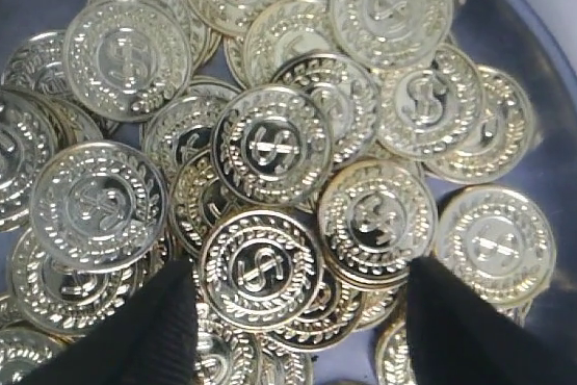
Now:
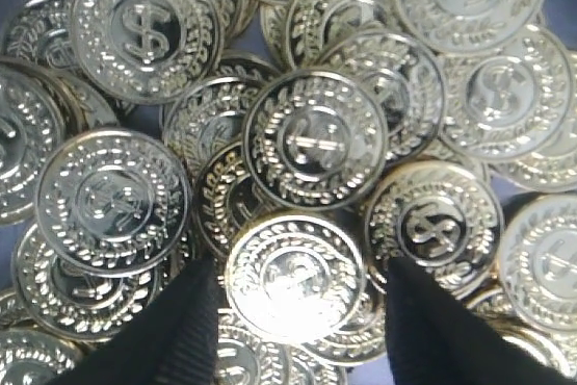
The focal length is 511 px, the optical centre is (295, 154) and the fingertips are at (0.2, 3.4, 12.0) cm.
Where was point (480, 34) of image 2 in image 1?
[403, 53]
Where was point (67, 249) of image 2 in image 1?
[57, 248]
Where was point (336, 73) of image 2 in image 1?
[288, 88]
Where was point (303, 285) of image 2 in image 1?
[268, 274]
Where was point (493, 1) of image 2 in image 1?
[410, 26]
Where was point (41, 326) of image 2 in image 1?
[31, 324]
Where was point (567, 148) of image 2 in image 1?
[484, 145]
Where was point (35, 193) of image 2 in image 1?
[31, 198]
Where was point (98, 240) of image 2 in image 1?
[85, 239]
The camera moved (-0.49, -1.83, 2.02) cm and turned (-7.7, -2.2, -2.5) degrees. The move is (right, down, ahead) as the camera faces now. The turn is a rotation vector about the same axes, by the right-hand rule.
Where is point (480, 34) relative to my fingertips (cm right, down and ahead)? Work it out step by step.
Same point in image 1: (403, 53)
Lens distortion: small
With the camera's turn undone = (403, 53) rotated by (7.7, 2.2, 2.5) degrees = (434, -16)
Parallax in y = -16 − 34 = -50 px
Pixels from centre = -16 − 154 = -170 px
Depth = (focal length × move down − pixels from centre × move ahead) ÷ parallax = (511 × (-1.83) − (-170) × 2.02) ÷ (-50) = (-935.13 − (-343.4)) ÷ (-50) = -591.73 ÷ (-50) = 11.8 cm
Right of the camera = (x − centre x) × depth ÷ focal length = (480 − 295) × 11.8 ÷ 511 = 4.3 cm
Down from the camera = (y − centre y) × depth ÷ focal length = (34 − 154) × 11.8 ÷ 511 = -2.8 cm
From the fingertips = (right, down, depth) − fingertips = (4.3, -2.8, 11.8) − (0.2, 3.4, 12.0) = (4.1, -6.2, -0.2) cm
Between the fingers? no
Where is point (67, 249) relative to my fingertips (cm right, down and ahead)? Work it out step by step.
Same point in image 1: (57, 248)
Lens distortion: small
With the camera's turn undone = (57, 248) rotated by (7.7, 2.2, 2.5) degrees = (81, 168)
Parallax in y = 168 − 249 = -81 px
Pixels from centre = 168 − 154 = 14 px
Depth = (focal length × move down − pixels from centre × move ahead) ÷ parallax = (511 × (-1.83) − 14 × 2.02) ÷ (-81) = (-935.13 − 28.28) ÷ (-81) = -963.41 ÷ (-81) = 11.9 cm
Right of the camera = (x − centre x) × depth ÷ focal length = (67 − 295) × 11.9 ÷ 511 = -5.3 cm
Down from the camera = (y − centre y) × depth ÷ focal length = (249 − 154) × 11.9 ÷ 511 = 2.2 cm
From the fingertips = (right, down, depth) − fingertips = (-5.3, 2.2, 11.9) − (0.2, 3.4, 12.0) = (-5.5, -1.2, -0.1) cm
Between the fingers? no
